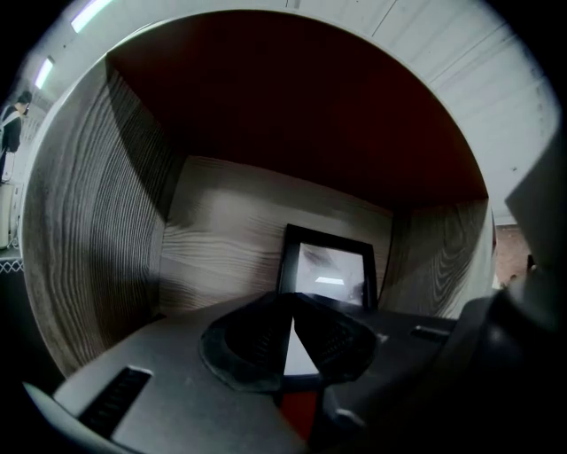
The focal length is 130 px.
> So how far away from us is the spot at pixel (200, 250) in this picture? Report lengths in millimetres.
130
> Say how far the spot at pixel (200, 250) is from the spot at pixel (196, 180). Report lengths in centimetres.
7.9
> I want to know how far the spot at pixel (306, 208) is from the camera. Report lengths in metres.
0.150
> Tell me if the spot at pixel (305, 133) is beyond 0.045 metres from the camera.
yes
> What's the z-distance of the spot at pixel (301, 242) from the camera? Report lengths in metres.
0.131
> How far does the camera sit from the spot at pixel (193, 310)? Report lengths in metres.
0.124
